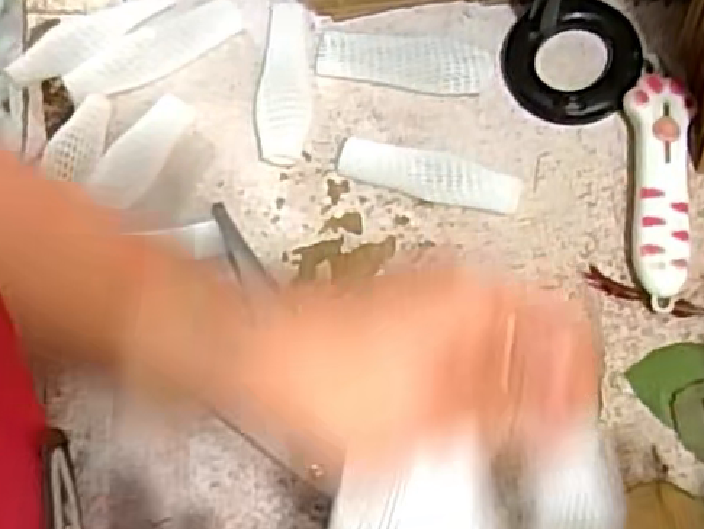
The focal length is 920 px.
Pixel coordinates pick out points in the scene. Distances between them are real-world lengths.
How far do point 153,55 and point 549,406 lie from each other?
0.961ft

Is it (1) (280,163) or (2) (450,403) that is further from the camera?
(1) (280,163)

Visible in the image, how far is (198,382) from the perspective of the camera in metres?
0.270

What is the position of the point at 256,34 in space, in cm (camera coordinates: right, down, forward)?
(-5.0, -12.0, 48.1)

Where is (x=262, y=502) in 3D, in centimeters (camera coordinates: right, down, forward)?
(-4.0, 10.5, 41.8)

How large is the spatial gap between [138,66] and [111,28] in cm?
2.3

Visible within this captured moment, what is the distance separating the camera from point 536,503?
27.4 centimetres

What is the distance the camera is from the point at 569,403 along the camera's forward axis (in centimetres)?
28.2

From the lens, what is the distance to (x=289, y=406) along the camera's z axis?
0.273 meters

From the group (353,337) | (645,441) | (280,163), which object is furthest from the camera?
(280,163)

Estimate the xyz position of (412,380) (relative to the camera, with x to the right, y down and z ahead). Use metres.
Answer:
(0.018, 0.034, 0.273)

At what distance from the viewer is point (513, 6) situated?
0.480 m

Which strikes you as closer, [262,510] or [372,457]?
[372,457]

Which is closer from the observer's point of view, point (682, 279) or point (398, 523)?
point (398, 523)

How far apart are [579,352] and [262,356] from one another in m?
0.097

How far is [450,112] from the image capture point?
1.510 ft

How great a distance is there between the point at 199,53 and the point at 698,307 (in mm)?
280

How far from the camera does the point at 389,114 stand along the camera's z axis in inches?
18.24

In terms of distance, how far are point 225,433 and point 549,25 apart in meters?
0.259

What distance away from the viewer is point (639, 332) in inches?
16.74

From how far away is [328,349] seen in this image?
0.881 ft

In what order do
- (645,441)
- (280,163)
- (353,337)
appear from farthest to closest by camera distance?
1. (280,163)
2. (645,441)
3. (353,337)
